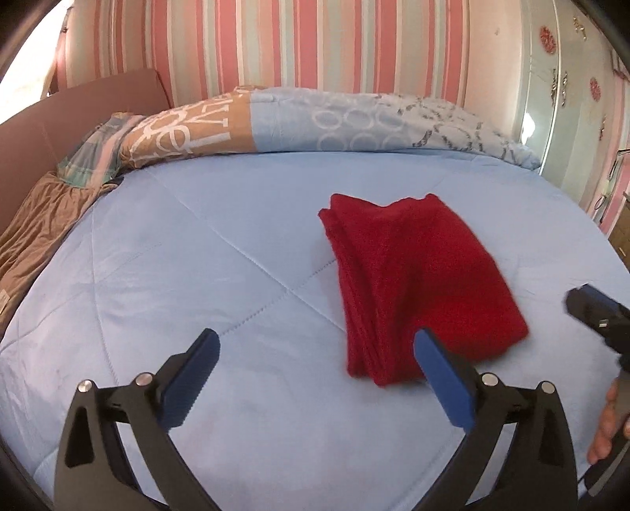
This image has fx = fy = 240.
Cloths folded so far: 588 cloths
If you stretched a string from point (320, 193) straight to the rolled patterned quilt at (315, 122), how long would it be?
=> 323 millimeters
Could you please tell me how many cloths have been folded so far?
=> So far, 588 cloths have been folded.
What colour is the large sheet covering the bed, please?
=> Light blue.
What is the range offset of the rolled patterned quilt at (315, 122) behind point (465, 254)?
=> 401 millimeters
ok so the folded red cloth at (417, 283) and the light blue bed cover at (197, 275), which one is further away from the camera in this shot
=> the light blue bed cover
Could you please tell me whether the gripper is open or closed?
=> The gripper is open.
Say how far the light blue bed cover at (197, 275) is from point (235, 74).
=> 1586 millimeters
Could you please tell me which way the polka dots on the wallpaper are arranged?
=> The wallpaper has vertical stripes, not polka dots.
